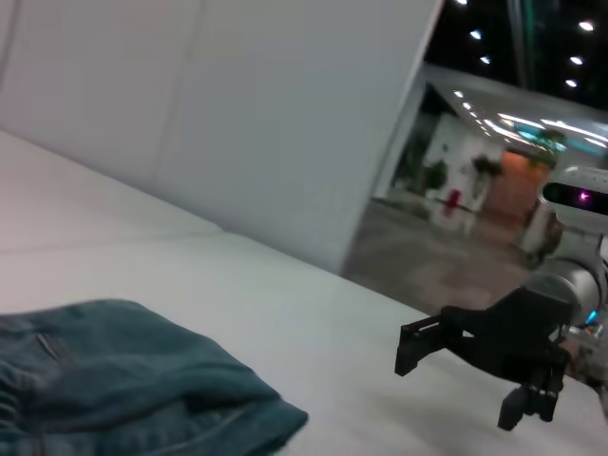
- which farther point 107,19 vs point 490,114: point 490,114
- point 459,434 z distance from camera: 49.7 cm
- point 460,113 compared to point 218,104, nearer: point 218,104
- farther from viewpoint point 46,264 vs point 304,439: point 46,264
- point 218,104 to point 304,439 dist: 70.2 cm
